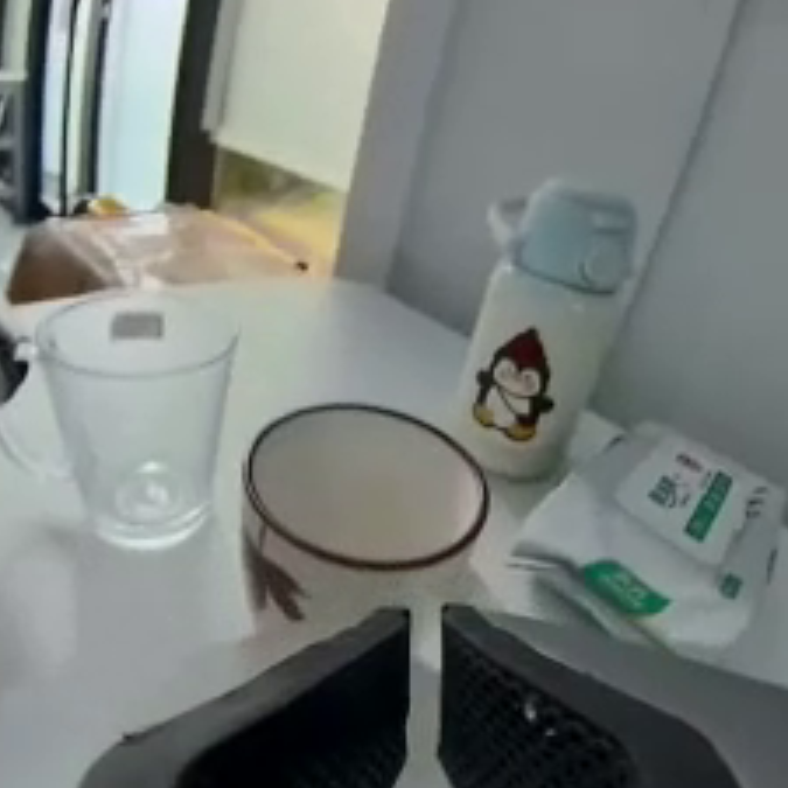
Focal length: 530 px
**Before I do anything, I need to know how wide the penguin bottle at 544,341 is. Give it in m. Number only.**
0.077

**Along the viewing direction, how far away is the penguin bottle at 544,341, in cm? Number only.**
29.0

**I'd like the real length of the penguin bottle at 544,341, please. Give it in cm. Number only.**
18.2

